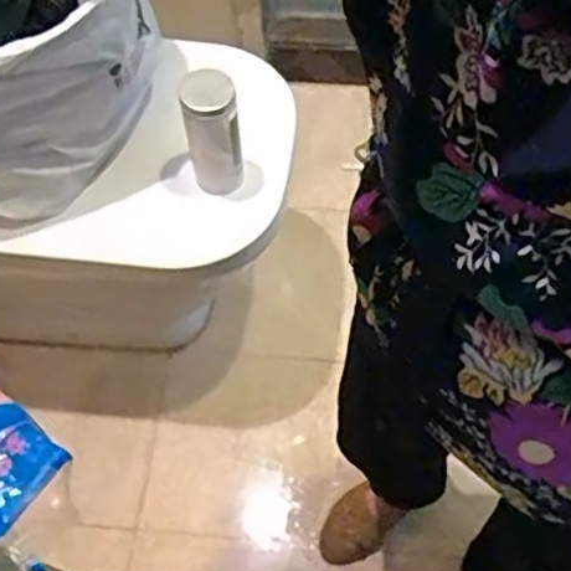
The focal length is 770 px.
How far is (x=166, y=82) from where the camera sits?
98.2 centimetres

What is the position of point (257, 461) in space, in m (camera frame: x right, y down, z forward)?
(-0.044, 0.278, 1.218)

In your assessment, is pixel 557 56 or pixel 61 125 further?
pixel 61 125

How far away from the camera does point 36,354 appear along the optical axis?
137.6 cm

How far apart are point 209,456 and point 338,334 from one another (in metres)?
0.30

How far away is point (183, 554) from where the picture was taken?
3.843ft

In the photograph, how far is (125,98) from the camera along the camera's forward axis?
0.89m

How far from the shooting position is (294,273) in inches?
55.27

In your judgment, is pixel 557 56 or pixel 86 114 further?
pixel 86 114

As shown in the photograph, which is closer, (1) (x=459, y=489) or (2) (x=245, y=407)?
(1) (x=459, y=489)

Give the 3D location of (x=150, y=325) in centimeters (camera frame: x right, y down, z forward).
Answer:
(-21.7, 6.5, 125.6)

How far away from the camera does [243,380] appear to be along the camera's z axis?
131.6 centimetres

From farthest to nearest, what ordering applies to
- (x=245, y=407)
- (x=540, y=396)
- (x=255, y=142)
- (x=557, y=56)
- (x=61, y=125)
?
(x=245, y=407), (x=255, y=142), (x=61, y=125), (x=540, y=396), (x=557, y=56)

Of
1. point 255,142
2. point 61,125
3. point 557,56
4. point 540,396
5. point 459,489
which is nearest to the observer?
point 557,56

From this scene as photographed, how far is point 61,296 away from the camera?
1.19m

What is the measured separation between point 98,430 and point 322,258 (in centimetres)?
49.2

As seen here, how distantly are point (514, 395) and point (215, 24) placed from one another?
1180mm

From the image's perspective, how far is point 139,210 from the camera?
927 millimetres

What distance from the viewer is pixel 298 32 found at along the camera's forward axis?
151.2 centimetres

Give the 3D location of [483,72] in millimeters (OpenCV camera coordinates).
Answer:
(63, -68, 242)

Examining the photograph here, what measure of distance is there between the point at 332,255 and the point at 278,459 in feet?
1.29

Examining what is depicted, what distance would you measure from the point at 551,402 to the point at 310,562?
866 mm

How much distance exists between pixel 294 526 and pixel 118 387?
395 millimetres
